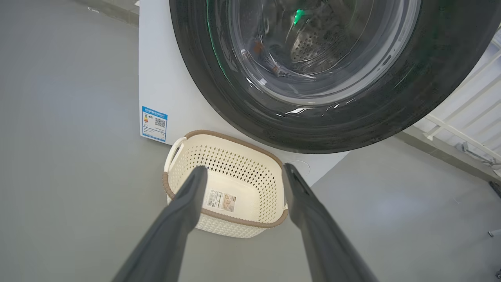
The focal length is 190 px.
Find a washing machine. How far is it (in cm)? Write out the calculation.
Location: (307, 76)
Endpoints: (139, 92), (451, 92)
Apparent size = 451 − 139 = 312 px
Real size ≈ 60.3 cm
Depth = focal length × real size / apparent size = 190 × 60.3 / 312 = 36.7 cm
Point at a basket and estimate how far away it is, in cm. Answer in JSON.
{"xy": [244, 208], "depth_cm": 53.3}
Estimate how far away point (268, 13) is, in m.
0.340
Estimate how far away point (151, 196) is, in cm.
46.5
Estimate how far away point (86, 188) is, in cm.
42.4
